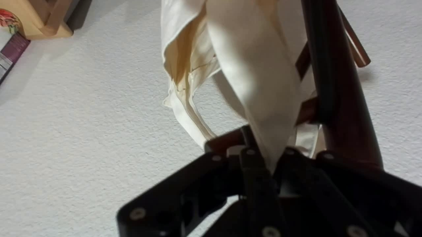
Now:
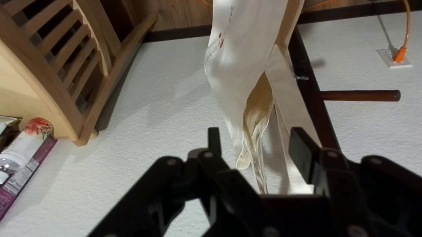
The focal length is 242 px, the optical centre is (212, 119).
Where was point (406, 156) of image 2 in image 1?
[406, 36]
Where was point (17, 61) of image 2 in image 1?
out of view
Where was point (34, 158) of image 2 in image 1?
[5, 54]
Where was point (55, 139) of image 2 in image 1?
[28, 39]
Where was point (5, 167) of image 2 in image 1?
out of view
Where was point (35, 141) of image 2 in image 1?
[2, 34]
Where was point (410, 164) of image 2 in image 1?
[409, 43]
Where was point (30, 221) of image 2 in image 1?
[9, 113]
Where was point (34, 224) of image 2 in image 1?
[13, 116]
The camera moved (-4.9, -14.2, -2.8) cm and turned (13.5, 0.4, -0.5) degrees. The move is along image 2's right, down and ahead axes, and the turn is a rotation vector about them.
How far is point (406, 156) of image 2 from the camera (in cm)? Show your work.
Same point in image 1: (406, 36)
Lens distortion: small
Corrected for the turn = (406, 36) rotated by (-13.5, -0.4, 0.5) degrees = (394, 98)
Shift in y = 98 - 156 = -58 px
Pixels from centre = 98 - 119 = -21 px
Depth = (focal length * move down - pixels from centre * move ahead) / shift = (242 * (-14.2) - (-21) * (-2.8)) / (-58) = (-3436.4 - 58.8) / (-58) = -3495.2 / (-58) = 60.3 cm
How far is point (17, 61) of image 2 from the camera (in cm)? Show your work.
Same point in image 1: out of view, so can't triangulate
Depth ≈ 47.6 cm
